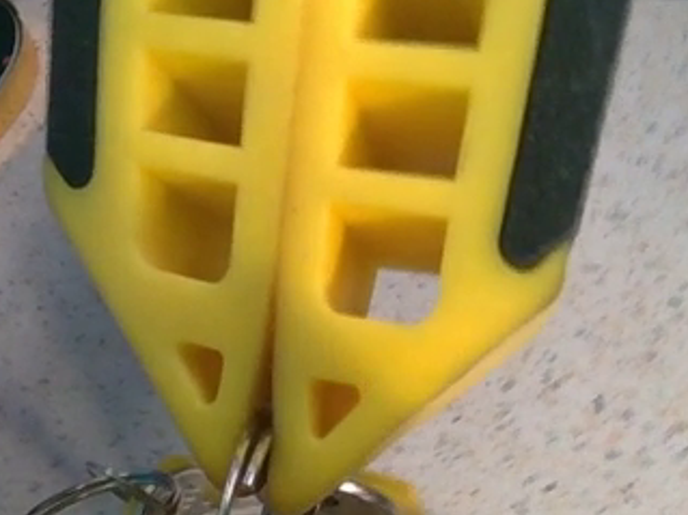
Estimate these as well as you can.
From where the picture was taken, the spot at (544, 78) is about 2.8 in away.
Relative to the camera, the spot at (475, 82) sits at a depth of 2.8 in.
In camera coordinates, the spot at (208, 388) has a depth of 3.3 in.
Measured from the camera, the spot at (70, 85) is 3.2 in away.
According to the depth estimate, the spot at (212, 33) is 3.0 in from the camera.
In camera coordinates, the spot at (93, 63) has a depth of 3.1 in.
